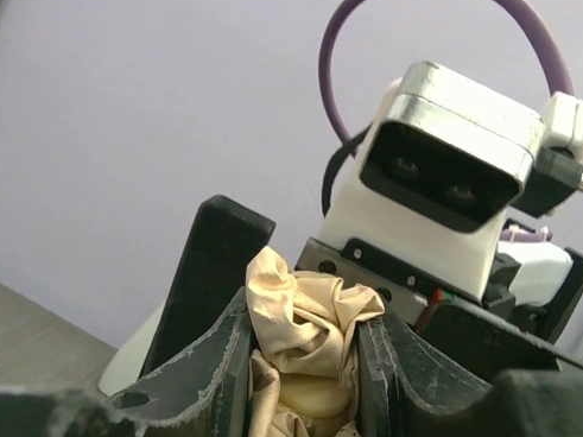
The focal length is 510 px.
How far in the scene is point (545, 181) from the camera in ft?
0.46

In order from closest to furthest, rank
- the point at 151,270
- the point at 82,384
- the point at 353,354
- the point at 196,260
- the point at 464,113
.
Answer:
the point at 353,354 → the point at 464,113 → the point at 196,260 → the point at 82,384 → the point at 151,270

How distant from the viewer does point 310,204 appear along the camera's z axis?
2.501 ft

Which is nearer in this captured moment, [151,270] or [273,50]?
[273,50]

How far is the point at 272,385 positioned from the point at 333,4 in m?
0.71

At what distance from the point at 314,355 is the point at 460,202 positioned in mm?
73

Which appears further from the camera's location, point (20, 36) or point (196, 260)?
point (20, 36)

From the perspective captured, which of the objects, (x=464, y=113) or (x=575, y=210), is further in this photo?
(x=575, y=210)

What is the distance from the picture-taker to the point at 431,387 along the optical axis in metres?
0.08

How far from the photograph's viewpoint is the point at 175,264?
80.2 centimetres

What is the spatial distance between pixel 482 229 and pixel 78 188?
2.498 feet

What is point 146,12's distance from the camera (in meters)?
0.78

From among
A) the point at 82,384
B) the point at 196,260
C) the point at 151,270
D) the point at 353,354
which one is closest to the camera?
the point at 353,354

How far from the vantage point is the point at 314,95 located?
0.75 metres

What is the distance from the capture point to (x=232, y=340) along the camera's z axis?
0.340ft

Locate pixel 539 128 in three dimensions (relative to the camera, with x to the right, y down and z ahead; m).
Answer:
(0.068, -0.025, 0.137)

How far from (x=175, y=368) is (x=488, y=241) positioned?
0.12 m

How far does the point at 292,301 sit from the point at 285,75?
2.215 ft

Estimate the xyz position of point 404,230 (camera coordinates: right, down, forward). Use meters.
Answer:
(0.039, 0.004, 0.172)

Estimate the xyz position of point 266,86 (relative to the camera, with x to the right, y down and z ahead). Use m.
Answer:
(-0.035, -0.192, 0.760)

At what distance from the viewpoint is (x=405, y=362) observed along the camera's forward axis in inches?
3.52

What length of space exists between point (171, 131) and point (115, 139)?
3.52 inches

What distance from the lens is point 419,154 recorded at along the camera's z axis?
144 millimetres
